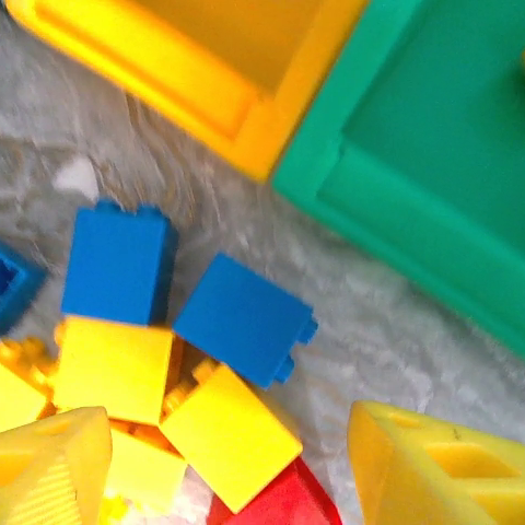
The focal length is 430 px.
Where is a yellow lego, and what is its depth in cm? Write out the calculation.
Position in the image: (240, 442)
Opposite edges: (183, 383), (272, 477)
Span in pixels = sqrt((272 - 183)^2 + (477 - 383)^2) = 129 px
True span: about 4.3 cm
Distance from the camera = focal length * true span / span in pixels = 430 * 4.3 / 129 = 14.3 cm
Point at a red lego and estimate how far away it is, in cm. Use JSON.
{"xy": [295, 500], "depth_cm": 14.1}
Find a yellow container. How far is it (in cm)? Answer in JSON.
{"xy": [232, 70], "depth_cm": 13.7}
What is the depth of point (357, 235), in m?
0.14
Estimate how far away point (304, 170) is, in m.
0.14
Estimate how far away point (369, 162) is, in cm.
12.9
